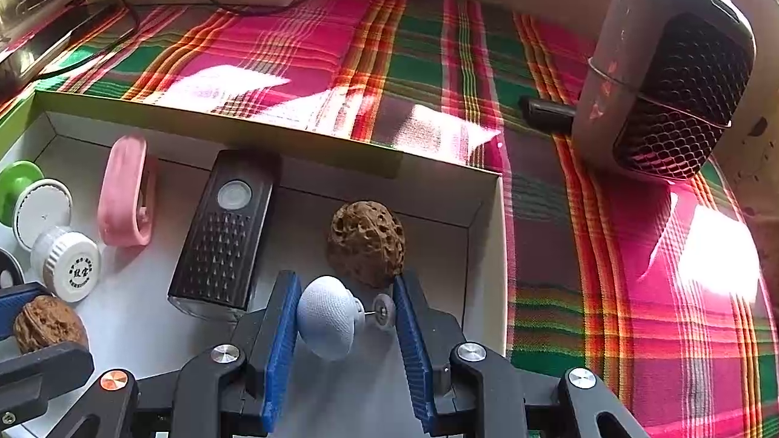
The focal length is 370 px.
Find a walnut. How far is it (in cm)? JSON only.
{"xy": [367, 242], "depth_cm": 11.9}
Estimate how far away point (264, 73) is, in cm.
22.3
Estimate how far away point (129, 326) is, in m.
0.117
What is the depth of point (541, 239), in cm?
15.7
